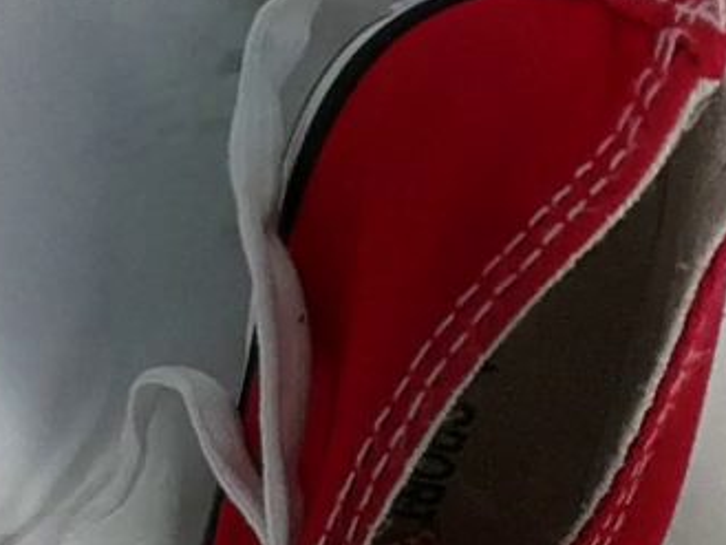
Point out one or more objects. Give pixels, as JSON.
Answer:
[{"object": "white lace", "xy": [268, 221]}]

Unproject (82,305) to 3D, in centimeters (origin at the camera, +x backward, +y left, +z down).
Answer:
(-15.0, 5.8, 0.7)

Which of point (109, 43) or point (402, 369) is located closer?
point (402, 369)

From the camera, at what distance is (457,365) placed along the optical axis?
0.077 m

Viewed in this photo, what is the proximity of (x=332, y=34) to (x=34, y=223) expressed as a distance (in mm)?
73

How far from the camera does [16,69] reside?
0.470 ft

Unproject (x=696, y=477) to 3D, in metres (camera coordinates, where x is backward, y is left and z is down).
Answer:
(-0.157, -0.075, 0.047)

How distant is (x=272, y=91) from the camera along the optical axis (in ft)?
0.468

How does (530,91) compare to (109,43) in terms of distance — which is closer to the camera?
(530,91)

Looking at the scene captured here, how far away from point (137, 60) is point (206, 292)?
0.049 m

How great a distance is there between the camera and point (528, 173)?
3.01 inches

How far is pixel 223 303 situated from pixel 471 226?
0.268 feet

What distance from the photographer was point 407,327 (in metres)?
0.080

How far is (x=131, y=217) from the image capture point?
0.485 ft

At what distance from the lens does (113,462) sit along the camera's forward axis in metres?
0.155

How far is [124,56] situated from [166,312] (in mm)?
53

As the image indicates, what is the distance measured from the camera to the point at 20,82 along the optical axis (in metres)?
0.144
